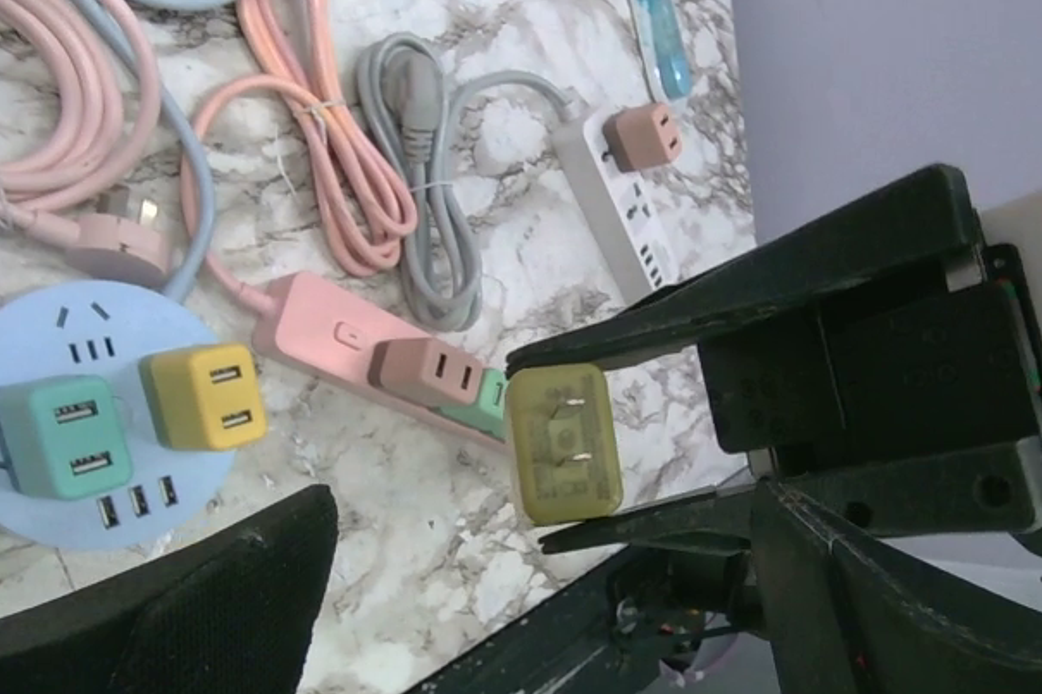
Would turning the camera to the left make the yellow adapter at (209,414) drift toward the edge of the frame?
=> no
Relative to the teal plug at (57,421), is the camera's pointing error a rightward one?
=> yes
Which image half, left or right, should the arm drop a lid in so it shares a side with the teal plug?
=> left
